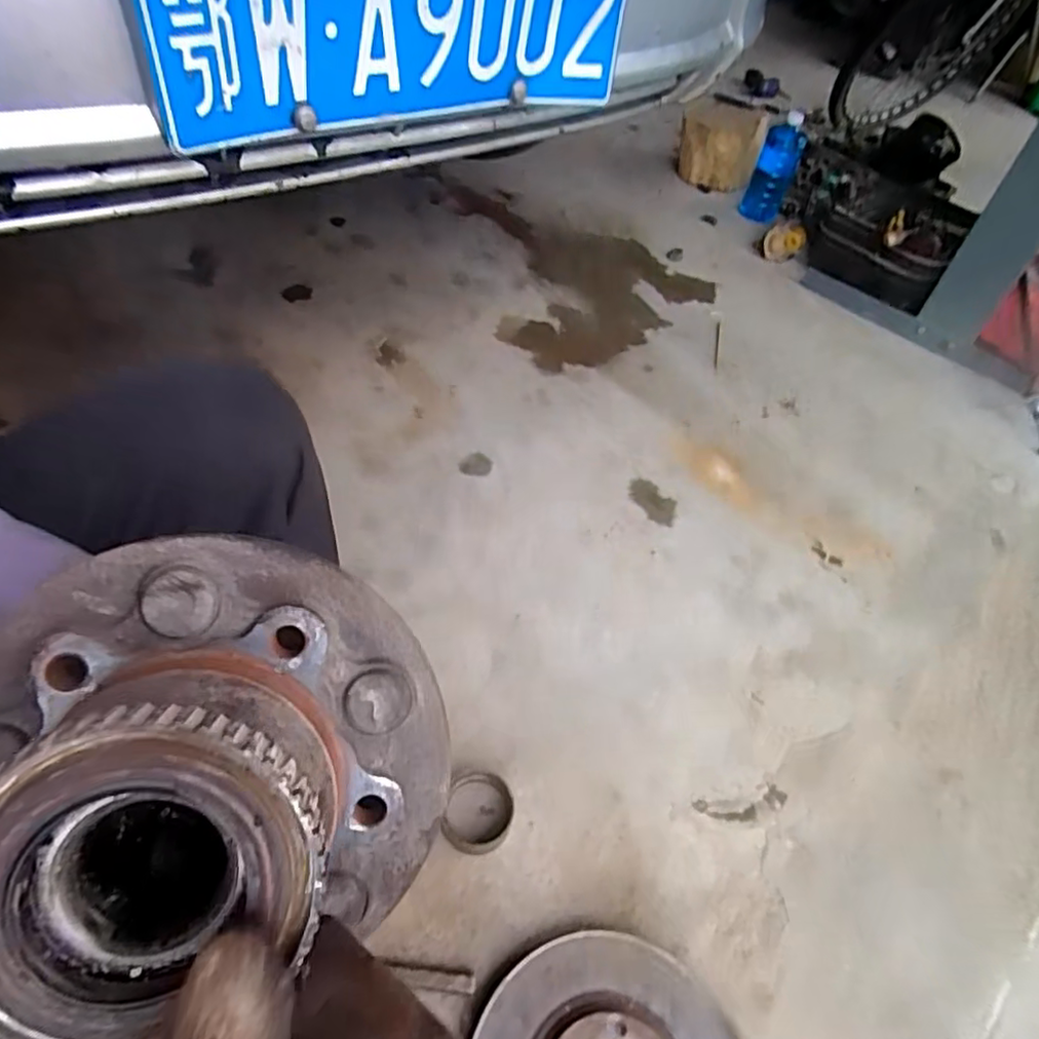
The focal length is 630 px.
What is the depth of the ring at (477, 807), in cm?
66.9
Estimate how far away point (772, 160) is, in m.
1.593
